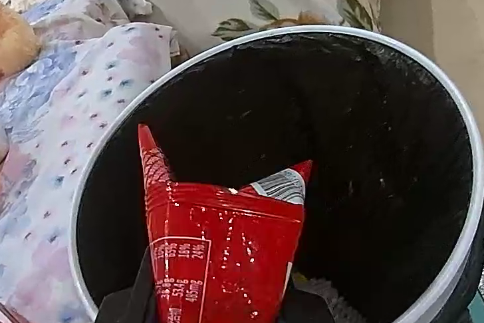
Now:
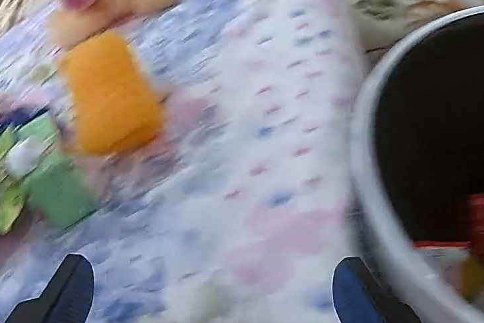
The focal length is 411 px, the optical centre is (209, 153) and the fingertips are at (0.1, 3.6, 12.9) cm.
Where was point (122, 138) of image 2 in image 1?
out of view
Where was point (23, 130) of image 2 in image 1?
out of view
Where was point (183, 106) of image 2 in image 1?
[14, 162]
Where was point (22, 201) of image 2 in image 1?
out of view
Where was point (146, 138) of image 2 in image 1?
out of view
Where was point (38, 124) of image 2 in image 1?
out of view
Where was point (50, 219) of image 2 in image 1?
out of view
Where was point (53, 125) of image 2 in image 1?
out of view
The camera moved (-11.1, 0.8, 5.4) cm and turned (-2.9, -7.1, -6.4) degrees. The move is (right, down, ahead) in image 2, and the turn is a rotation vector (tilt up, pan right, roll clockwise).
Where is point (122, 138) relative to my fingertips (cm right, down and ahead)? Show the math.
Same point in image 1: out of view, so can't triangulate
Depth by eye ≈ 27.0 cm
Right of the camera = (x - centre x) × depth / focal length = (122 - 209) × 27.0 / 411 = -5.7 cm
Down from the camera = (y - centre y) × depth / focal length = (138 - 153) × 27.0 / 411 = -1.0 cm
Offset = (right, down, depth) - fingertips = (-5.7, -1.0, 27.0) - (0.1, 3.6, 12.9) = (-5.8, -4.6, 14.1) cm
Between the fingers? no
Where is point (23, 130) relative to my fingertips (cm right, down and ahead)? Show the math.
Same point in image 1: out of view, so can't triangulate
Depth by eye ≈ 30.5 cm
Right of the camera ≈ -14.9 cm
Down from the camera ≈ -1.8 cm
Offset = (right, down, depth) - fingertips = (-14.9, -1.8, 30.5) - (0.1, 3.6, 12.9) = (-15.0, -5.4, 17.6) cm
Between the fingers? no
